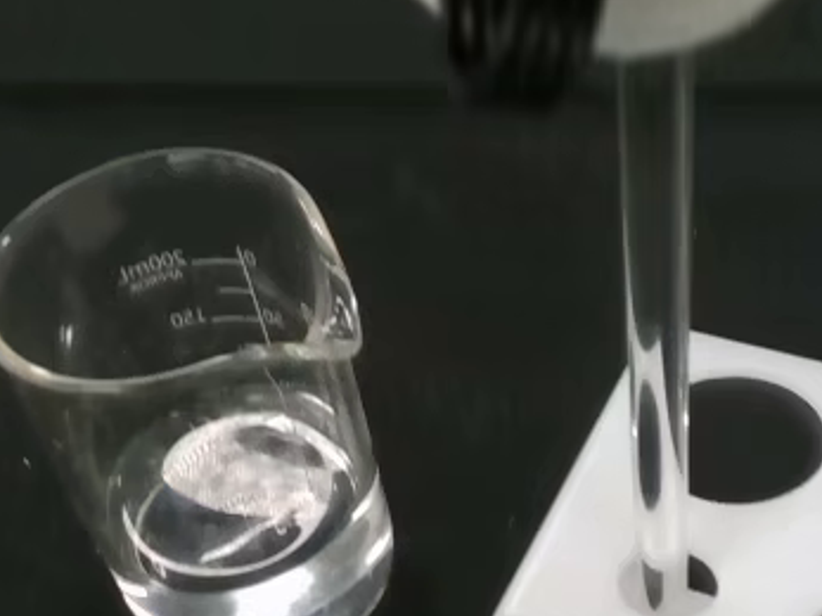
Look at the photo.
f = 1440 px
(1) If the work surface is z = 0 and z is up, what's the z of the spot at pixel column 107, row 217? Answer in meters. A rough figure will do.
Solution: ~0.09 meters
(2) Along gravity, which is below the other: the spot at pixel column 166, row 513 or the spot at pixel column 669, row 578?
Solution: the spot at pixel column 166, row 513
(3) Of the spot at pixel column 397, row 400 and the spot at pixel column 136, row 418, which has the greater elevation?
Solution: the spot at pixel column 136, row 418
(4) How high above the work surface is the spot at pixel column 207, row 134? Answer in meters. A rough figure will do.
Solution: ~0.00 meters
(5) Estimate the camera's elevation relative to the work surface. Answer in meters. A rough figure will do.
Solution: ~0.28 meters
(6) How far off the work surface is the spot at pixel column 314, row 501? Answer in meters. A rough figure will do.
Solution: ~0.04 meters
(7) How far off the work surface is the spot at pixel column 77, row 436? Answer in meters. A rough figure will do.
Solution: ~0.08 meters
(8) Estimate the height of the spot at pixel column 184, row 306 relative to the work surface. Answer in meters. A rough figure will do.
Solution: ~0.06 meters
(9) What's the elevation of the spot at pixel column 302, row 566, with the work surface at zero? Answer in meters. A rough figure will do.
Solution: ~0.03 meters
